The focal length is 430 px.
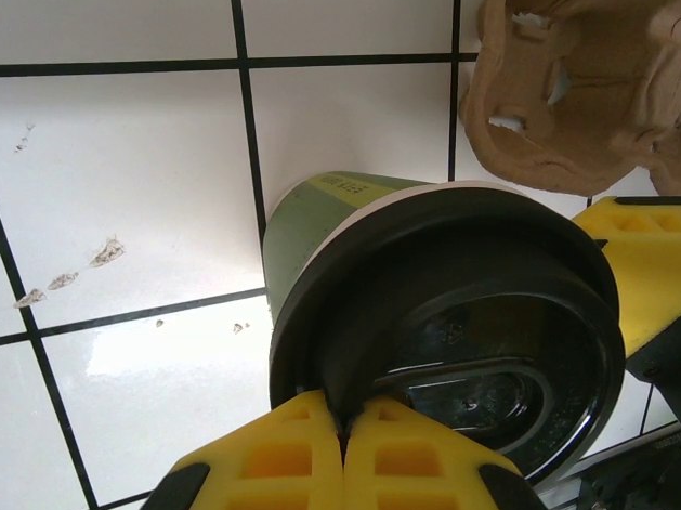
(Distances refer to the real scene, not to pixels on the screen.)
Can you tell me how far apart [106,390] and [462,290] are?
0.598 feet

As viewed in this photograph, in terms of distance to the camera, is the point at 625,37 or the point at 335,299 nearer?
the point at 335,299

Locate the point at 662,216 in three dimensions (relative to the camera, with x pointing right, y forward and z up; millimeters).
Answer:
(97, 129, 12)

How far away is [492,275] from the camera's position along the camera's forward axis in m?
0.08

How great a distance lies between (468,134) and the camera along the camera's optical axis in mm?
172

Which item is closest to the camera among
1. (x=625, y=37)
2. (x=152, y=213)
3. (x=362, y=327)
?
(x=362, y=327)

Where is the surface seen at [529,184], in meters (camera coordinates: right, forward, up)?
(0.081, 0.184, 0.030)

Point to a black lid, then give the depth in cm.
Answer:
[471, 301], 7.9 cm

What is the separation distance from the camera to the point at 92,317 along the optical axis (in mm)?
182

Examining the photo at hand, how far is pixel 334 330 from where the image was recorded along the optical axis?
86 mm

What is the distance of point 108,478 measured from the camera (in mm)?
207

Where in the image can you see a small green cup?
[316,223]

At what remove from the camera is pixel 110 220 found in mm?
173

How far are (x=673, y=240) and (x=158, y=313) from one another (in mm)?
192

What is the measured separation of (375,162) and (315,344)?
0.432 feet

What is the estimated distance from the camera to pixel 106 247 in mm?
175

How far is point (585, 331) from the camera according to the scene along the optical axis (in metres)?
0.09

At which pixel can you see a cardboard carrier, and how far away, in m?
(567, 94), 0.221 m

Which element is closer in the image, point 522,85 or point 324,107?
point 324,107

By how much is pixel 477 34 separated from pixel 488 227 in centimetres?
15.5
